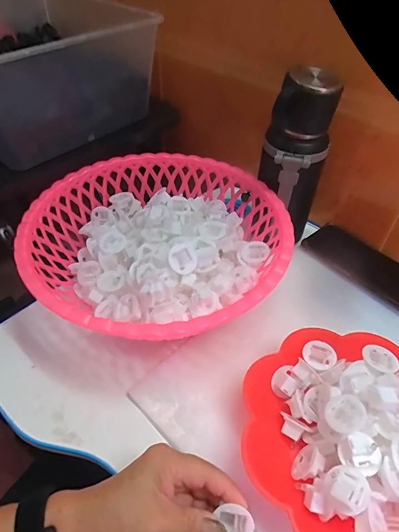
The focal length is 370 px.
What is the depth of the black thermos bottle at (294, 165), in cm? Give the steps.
Edge pixels: (341, 80), (295, 241)
Physical size ≈ 21.4 cm
Size in pixels = sqrt((341 - 295)^2 + (241 - 80)^2) = 167 px
Distance from the camera = focal length * physical size / size in pixels = 370 * 21.4 / 167 = 47.4 cm
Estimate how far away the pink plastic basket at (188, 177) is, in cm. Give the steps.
Edge pixels: (14, 246), (294, 246)
Physical size ≈ 34.5 cm
Size in pixels = 294 - 14 = 280 px
Distance from the camera = focal length * physical size / size in pixels = 370 * 34.5 / 280 = 45.6 cm
